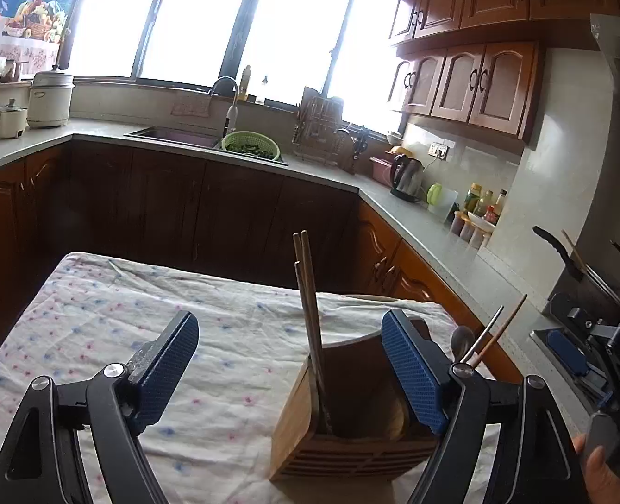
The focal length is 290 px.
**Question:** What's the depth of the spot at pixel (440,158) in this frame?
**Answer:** The depth is 1.56 m.

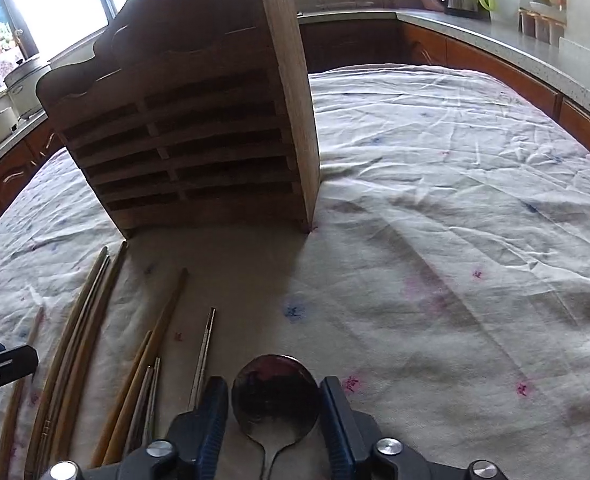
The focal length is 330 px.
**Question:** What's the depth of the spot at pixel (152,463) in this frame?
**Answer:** The depth is 0.06 m.

